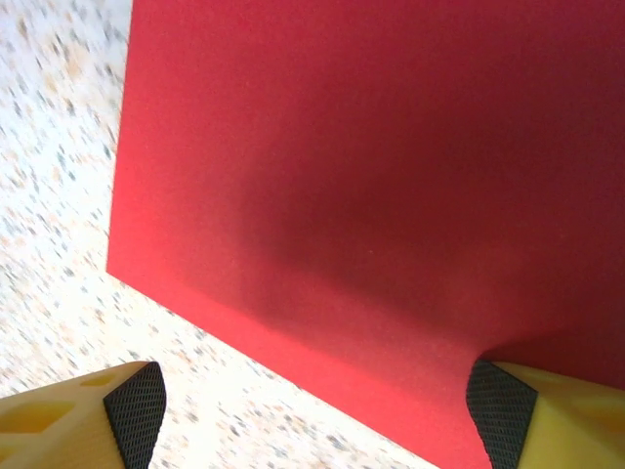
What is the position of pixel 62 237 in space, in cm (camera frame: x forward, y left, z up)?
(13.3, 8.9, 0.0)

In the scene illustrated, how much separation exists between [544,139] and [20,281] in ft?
0.599

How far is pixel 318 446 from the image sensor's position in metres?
0.118

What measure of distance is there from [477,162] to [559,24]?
0.026 m

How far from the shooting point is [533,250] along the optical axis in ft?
0.258

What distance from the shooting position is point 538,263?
0.259 ft

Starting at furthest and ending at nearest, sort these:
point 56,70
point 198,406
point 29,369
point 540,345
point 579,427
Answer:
point 29,369, point 198,406, point 56,70, point 540,345, point 579,427

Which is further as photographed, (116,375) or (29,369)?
(29,369)

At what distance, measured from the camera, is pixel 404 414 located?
0.103 meters

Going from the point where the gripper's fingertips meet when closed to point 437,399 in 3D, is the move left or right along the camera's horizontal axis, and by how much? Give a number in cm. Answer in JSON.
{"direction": "right", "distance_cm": 3.0}

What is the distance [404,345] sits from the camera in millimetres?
97

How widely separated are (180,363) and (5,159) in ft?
0.306

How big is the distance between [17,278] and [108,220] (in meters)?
0.065

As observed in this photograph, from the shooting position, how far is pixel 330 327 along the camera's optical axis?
0.103 meters

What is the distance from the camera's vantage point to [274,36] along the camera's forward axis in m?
0.085

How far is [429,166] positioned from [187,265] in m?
0.075

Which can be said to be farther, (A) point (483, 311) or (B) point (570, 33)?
(A) point (483, 311)

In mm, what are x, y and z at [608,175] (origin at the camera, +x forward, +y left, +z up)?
(70, -55, 12)

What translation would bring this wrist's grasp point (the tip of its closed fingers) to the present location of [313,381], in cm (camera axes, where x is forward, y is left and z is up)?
(1.8, 0.1, -0.7)

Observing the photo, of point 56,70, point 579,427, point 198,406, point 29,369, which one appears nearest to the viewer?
point 579,427

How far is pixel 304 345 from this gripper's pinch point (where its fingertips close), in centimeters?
1.6

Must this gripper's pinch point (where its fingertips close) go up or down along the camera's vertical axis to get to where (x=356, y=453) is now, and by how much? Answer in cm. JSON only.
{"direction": "down", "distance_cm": 2.9}

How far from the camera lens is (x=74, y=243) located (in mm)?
132

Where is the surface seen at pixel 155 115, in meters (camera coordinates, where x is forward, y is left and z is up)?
(0.103, 0.043, 0.033)

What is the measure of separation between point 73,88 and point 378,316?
10.8 cm

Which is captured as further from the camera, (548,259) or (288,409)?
(288,409)

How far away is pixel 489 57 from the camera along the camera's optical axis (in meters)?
0.071
